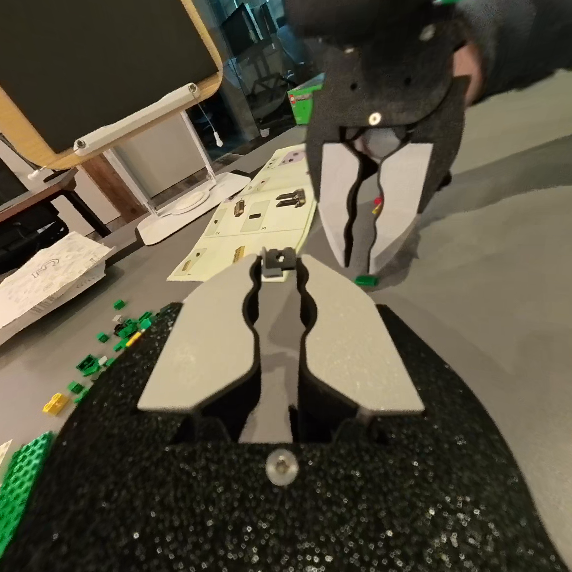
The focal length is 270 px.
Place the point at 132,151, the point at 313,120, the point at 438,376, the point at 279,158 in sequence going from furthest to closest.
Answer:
the point at 132,151, the point at 279,158, the point at 313,120, the point at 438,376

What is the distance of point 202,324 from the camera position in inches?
3.39

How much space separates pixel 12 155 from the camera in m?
2.722

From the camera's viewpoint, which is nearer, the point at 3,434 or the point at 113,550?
the point at 113,550

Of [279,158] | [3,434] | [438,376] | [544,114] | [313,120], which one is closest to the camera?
[438,376]

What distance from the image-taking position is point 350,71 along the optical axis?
0.518 feet

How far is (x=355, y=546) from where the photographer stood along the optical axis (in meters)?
0.043

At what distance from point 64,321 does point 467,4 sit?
52.1 cm

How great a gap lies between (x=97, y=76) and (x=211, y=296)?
493mm

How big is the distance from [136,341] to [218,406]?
33 mm

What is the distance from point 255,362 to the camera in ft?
0.246

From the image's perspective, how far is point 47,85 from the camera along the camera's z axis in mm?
366

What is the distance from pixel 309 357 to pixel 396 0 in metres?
0.116

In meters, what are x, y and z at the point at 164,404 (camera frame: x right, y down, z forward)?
(-0.028, 0.027, 0.064)

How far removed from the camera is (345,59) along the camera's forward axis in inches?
6.18

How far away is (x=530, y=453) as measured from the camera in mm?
124

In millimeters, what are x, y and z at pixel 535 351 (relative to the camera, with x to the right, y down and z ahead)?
(132, 34, 150)

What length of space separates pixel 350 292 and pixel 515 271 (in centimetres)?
15.5

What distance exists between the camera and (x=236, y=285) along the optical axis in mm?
103

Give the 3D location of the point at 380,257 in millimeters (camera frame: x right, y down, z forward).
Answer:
(68, -21, 199)

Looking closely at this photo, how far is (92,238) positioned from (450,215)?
3.949m

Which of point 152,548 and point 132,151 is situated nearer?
point 152,548
